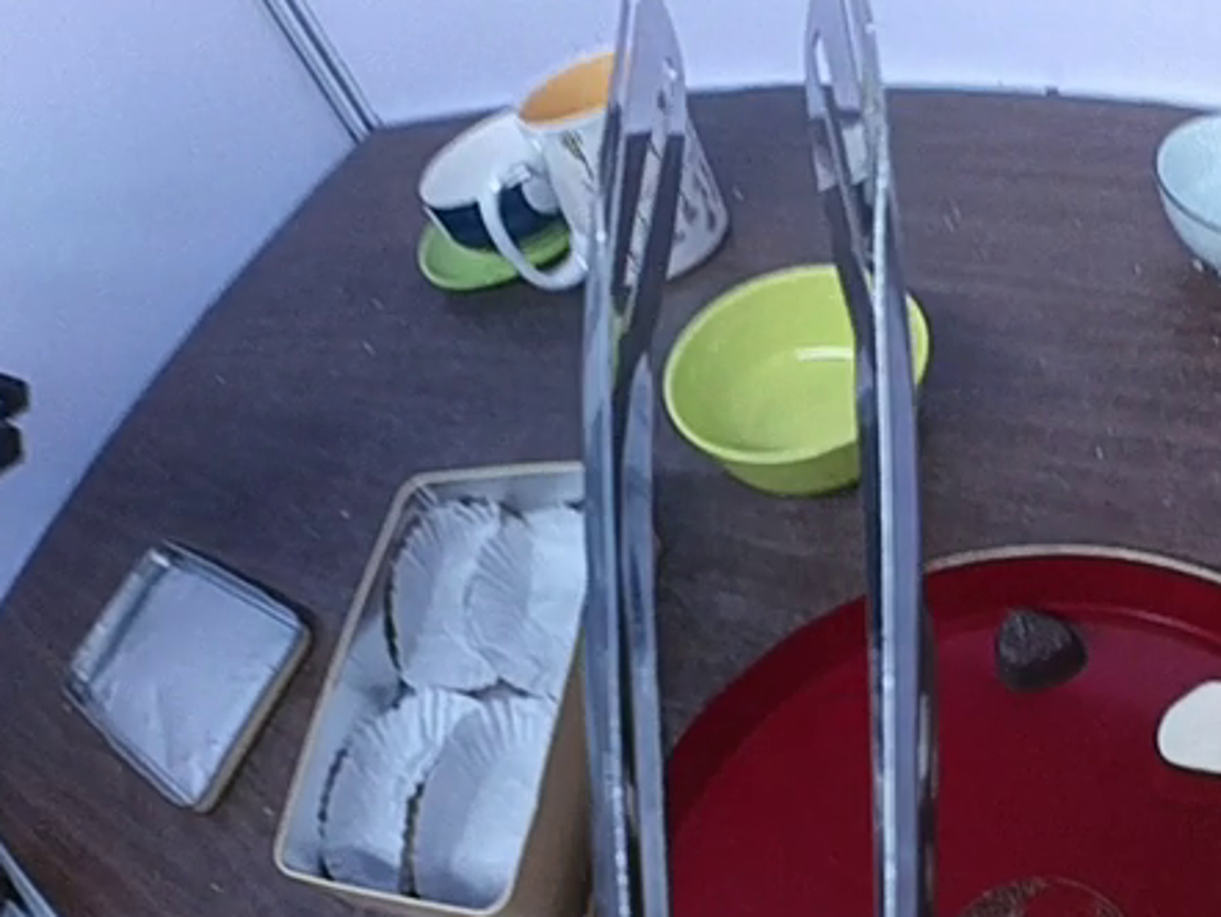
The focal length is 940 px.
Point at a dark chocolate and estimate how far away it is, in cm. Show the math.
Pixel: (1037, 647)
Endpoints: (1040, 614), (1040, 689)
Span in pixels = 689 - 614 = 75 px
Real span ≈ 2.7 cm
Distance from the camera = focal length * real span / span in pixels = 940 * 2.7 / 75 = 33.8 cm
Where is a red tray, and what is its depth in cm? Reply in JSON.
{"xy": [1131, 865], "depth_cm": 28.5}
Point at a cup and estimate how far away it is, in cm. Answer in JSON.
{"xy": [559, 114], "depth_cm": 46.5}
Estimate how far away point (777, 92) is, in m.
0.612
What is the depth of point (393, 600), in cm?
40.2
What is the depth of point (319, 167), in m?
0.840
